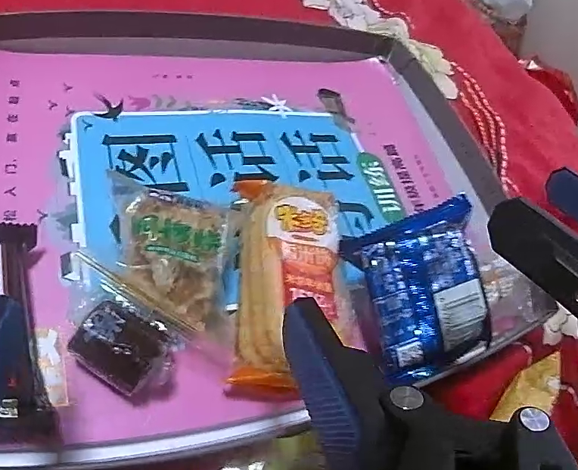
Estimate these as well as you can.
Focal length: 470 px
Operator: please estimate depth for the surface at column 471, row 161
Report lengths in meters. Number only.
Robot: 0.291
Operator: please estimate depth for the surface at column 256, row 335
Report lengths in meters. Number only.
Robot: 0.172
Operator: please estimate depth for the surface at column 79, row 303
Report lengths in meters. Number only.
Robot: 0.170
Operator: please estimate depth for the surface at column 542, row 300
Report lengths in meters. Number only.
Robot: 0.244
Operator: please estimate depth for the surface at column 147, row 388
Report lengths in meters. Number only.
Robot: 0.163
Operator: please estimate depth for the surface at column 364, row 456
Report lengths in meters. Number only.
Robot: 0.075
